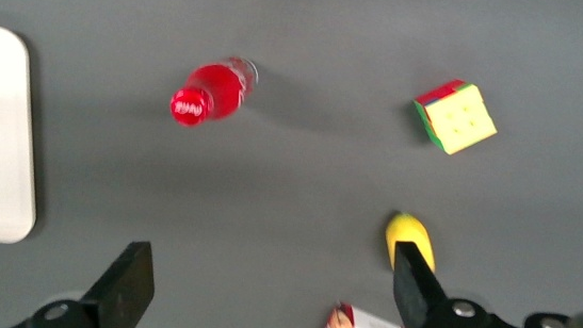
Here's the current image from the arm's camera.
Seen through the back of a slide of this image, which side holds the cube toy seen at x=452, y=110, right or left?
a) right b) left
b
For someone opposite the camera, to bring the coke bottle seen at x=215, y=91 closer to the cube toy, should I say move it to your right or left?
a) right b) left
b
